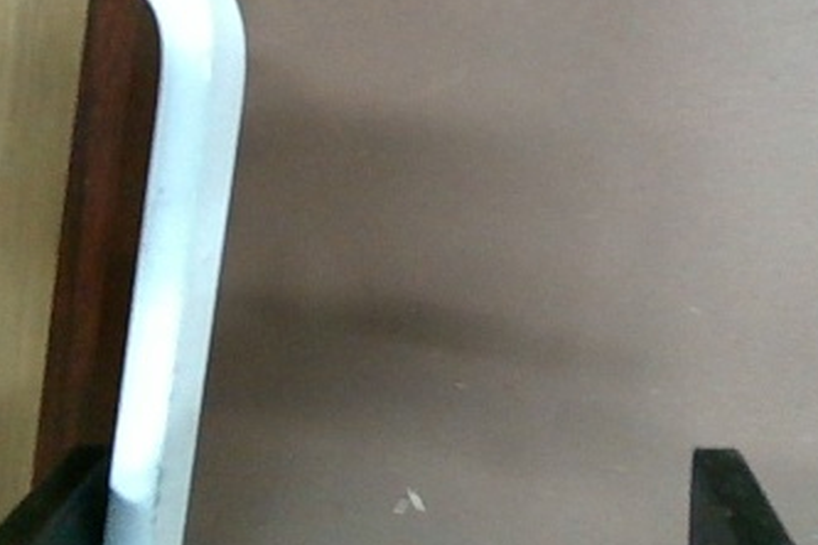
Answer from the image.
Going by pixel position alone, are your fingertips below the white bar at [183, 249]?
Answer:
Yes.
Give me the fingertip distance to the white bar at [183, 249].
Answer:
Around 6.4 cm, I'd say.
